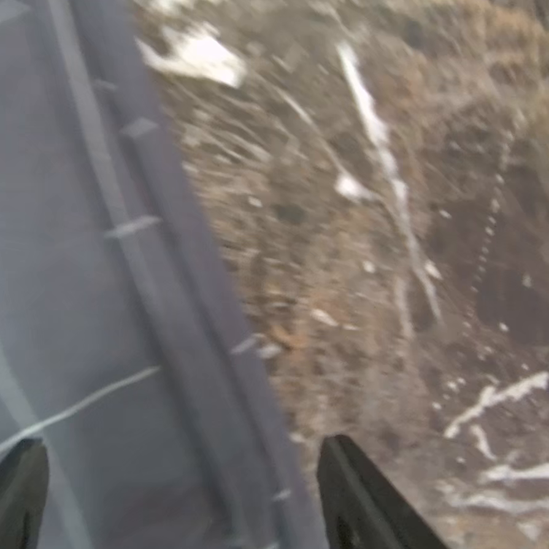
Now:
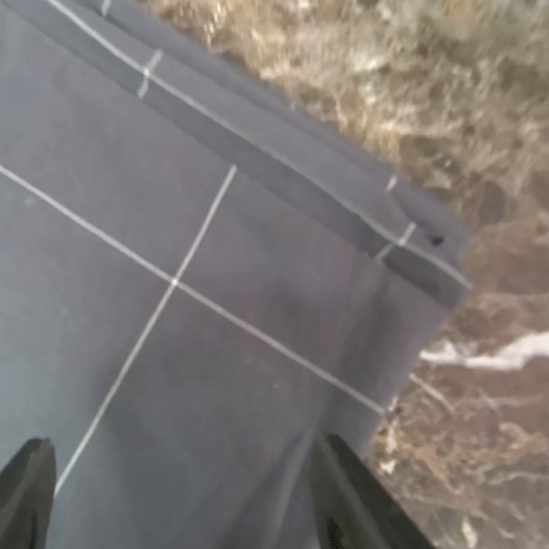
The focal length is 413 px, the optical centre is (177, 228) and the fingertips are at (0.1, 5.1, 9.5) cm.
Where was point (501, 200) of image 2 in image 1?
out of view
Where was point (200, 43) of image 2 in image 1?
[497, 150]
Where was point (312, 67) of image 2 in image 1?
out of view
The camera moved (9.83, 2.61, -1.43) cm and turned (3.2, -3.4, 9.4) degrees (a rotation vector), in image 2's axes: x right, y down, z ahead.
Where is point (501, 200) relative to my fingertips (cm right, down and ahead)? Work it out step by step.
Match in image 1: out of view, so can't triangulate
Depth: about 13.5 cm
Right of the camera = (x - centre x) * depth / focal length = (501 - 177) * 13.5 / 413 = 10.6 cm
Down from the camera = (y - centre y) * depth / focal length = (200 - 228) * 13.5 / 413 = -0.9 cm
Offset = (right, down, depth) - fingertips = (10.6, -0.9, 13.5) - (0.1, 5.1, 9.5) = (10.5, -6.0, 4.0) cm
Between the fingers? no
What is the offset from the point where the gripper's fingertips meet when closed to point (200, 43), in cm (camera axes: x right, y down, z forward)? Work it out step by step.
Match in image 1: (497, 150)
Lens distortion: small
Without the rotation = (497, 150) rotated by (-3.2, 3.4, -9.4) degrees = (517, 116)
Disparity in x = 517 - 200 = 317 px
Pixels from centre = 517 - 177 = 340 px
Depth = (focal length * move right - pixels from centre * move ahead) / disparity = (413 * 9.83 - 340 * (-1.43)) / 317 = (4059.79 - (-486.2)) / 317 = 4545.99 / 317 = 14.3 cm
Right of the camera: about 0.8 cm
Down from the camera: about -6.0 cm
Offset = (right, down, depth) - fingertips = (0.8, -6.0, 14.3) - (0.1, 5.1, 9.5) = (0.7, -11.1, 4.8) cm
Between the fingers? no
